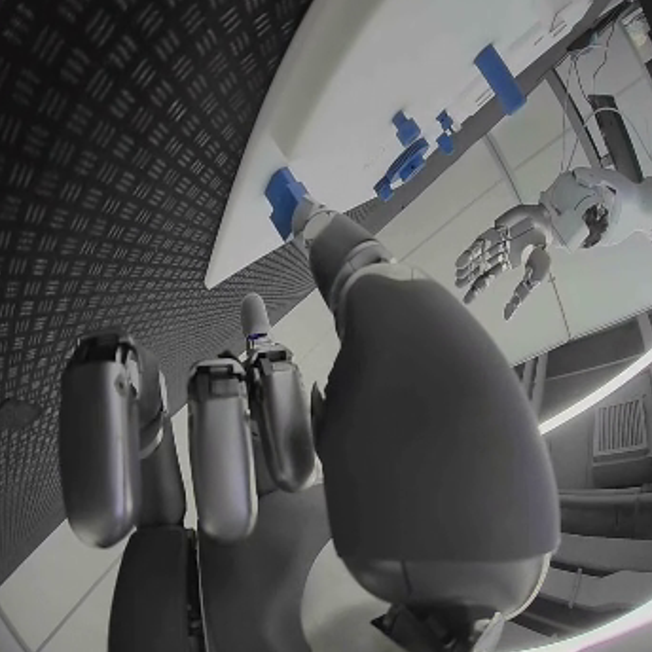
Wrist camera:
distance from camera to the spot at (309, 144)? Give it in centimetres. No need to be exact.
11
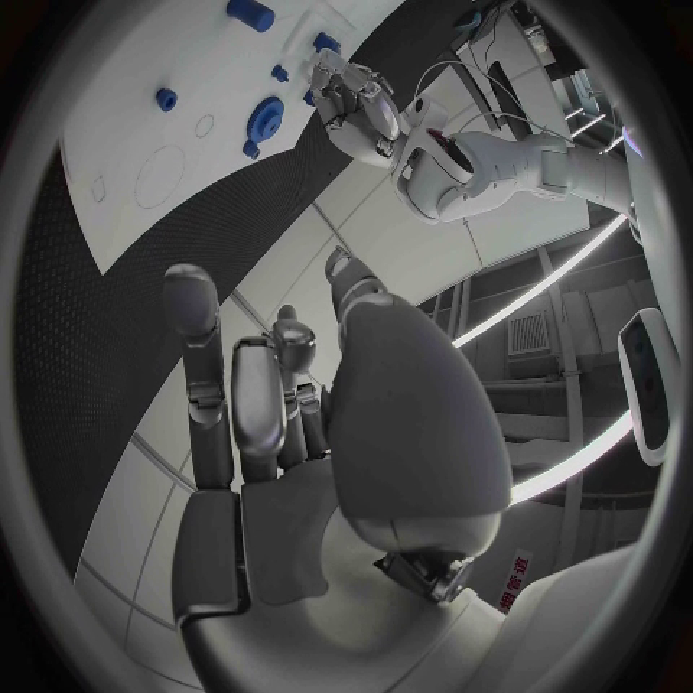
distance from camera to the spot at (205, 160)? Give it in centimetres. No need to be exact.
16
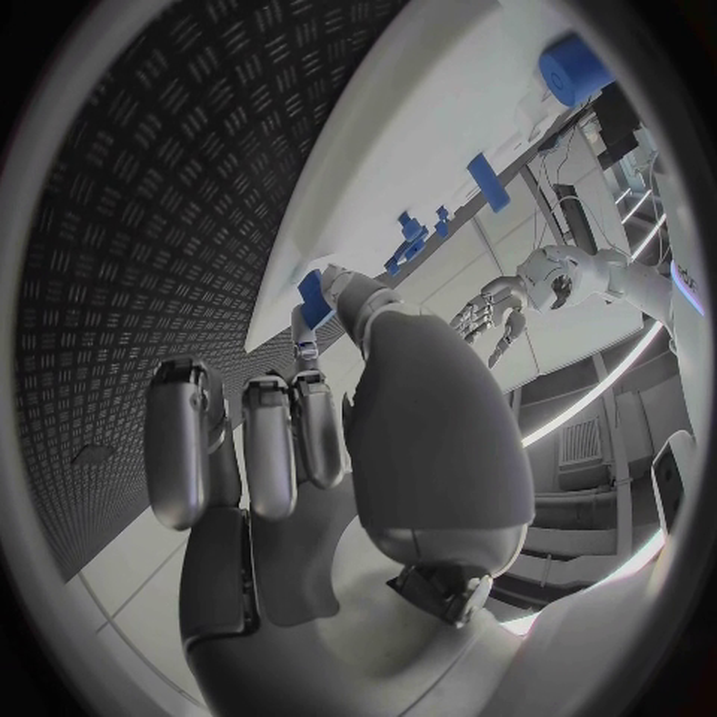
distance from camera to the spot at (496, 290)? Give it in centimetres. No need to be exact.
34
